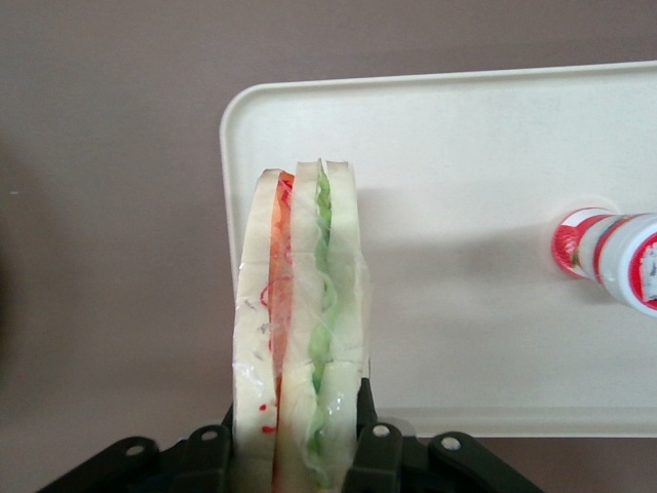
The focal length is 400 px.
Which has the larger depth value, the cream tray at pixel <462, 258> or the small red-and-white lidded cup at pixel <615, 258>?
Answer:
cream tray
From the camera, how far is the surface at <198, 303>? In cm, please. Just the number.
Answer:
31.3
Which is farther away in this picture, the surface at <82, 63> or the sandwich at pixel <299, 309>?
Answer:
surface at <82, 63>
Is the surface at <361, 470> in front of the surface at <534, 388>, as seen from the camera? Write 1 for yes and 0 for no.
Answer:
1
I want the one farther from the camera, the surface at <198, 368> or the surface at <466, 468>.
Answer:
surface at <198, 368>
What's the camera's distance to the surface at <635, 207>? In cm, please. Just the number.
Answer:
27.2
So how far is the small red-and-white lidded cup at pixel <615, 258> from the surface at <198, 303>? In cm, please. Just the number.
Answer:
27.6
